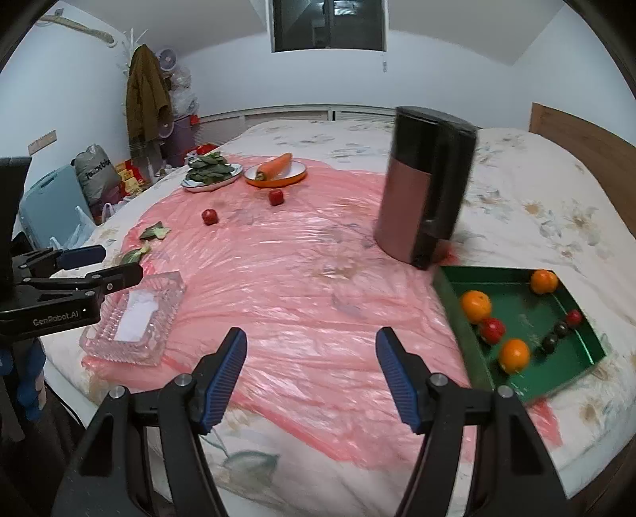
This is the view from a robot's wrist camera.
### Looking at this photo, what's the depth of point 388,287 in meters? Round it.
0.32 meters from the camera.

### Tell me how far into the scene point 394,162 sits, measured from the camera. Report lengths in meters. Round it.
0.33 meters, roughly.

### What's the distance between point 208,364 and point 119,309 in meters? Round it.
Looks like 0.35 meters.

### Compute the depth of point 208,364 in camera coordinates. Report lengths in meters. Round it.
I'd say 0.08 meters.

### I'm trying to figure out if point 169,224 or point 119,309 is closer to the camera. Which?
That would be point 119,309.

